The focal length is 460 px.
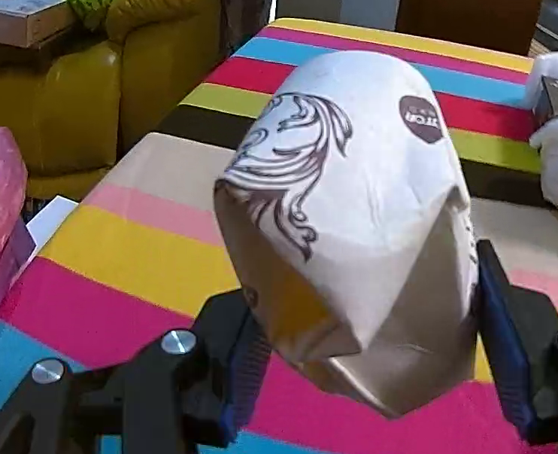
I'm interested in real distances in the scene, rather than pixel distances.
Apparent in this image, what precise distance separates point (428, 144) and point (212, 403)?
6.6 cm

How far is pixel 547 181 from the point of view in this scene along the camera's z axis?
24.5 centimetres

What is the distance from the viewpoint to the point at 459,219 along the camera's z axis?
0.291ft

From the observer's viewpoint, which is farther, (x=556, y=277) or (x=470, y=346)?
(x=556, y=277)

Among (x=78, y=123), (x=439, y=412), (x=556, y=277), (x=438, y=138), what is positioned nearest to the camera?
(x=438, y=138)

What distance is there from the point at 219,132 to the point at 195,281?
0.444ft

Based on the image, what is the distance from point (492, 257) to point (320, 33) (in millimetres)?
452

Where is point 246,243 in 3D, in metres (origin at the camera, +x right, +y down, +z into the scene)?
(-0.006, 0.003, 0.079)

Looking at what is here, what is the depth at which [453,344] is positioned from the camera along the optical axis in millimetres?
92

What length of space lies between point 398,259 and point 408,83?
0.045m

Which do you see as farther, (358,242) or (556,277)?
(556,277)

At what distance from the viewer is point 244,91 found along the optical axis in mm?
367

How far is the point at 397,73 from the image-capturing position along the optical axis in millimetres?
99

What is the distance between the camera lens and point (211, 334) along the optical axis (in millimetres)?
92

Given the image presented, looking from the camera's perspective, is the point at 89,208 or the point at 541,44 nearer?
the point at 89,208

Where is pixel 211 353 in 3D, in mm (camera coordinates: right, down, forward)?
(-14, 24, 86)

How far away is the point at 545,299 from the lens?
0.086 meters

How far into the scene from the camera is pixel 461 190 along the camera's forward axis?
9.0cm

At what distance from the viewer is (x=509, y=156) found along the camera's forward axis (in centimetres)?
30.1

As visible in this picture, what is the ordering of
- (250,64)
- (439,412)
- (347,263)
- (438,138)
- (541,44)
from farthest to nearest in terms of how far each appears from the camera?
1. (541,44)
2. (250,64)
3. (439,412)
4. (438,138)
5. (347,263)

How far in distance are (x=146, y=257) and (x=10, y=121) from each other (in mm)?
883

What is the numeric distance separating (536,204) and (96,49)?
96.6cm

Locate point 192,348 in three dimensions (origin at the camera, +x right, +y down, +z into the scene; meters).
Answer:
(-0.017, 0.023, 0.085)
